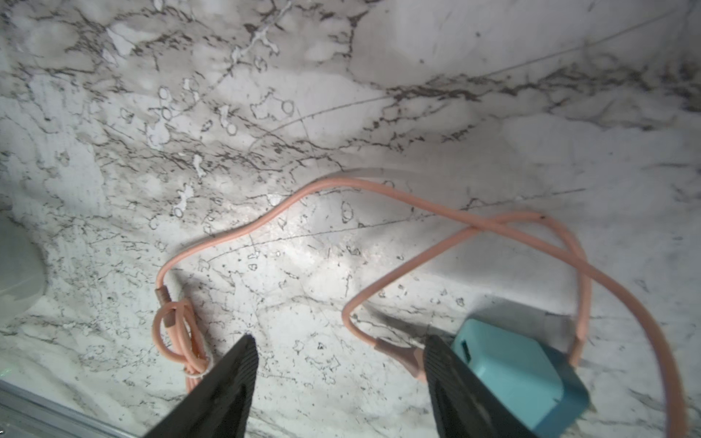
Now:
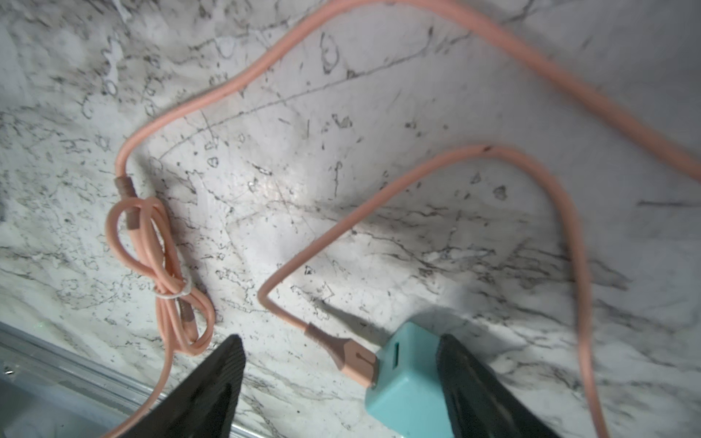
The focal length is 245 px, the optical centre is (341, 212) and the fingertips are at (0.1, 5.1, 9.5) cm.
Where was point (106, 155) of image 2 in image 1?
[162, 254]
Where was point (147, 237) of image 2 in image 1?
[180, 330]
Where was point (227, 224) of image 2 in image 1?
[257, 310]
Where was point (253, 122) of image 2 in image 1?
[288, 245]
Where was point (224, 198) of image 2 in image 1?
[258, 291]
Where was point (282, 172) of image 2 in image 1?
[307, 278]
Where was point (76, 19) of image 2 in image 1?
[161, 170]
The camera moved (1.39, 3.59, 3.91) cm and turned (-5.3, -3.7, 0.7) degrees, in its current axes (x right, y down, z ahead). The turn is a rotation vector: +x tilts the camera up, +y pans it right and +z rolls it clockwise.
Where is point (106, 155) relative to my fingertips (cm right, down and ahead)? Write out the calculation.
In image 1: (162, 254)
Lens distortion: small
Without the rotation = (162, 254) rotated by (5.3, 3.7, -0.7) degrees = (187, 232)
Disparity in x = 187 − 106 = 81 px
Pixels from centre = 187 − 341 = -154 px
Depth = (focal length × move right − pixels from centre × move ahead) / disparity = (245 × 1.39 − (-154) × 3.91) / 81 = (340.55 − (-602.14)) / 81 = 942.69 / 81 = 11.6 cm
Right of the camera ≈ -11.1 cm
Down from the camera ≈ -2.5 cm
Offset = (right, down, depth) − fingertips = (-11.1, -2.5, 11.6) − (0.1, 5.1, 9.5) = (-11.2, -7.6, 2.1) cm
Is that point where the fingertips would close? no
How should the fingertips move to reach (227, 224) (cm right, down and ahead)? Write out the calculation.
In image 1: (257, 310)
Lens distortion: small, but non-square pixels can throw off triangulation
Depth by eye ≈ 11.6 cm
Right of the camera = (x − centre x) × depth / focal length = (227 − 341) × 11.6 / 245 = -5.4 cm
Down from the camera = (y − centre y) × depth / focal length = (224 − 212) × 11.6 / 245 = 0.6 cm
Offset = (right, down, depth) − fingertips = (-5.4, 0.6, 11.6) − (0.1, 5.1, 9.5) = (-5.5, -4.5, 2.1) cm
Is that point where the fingertips would close? no
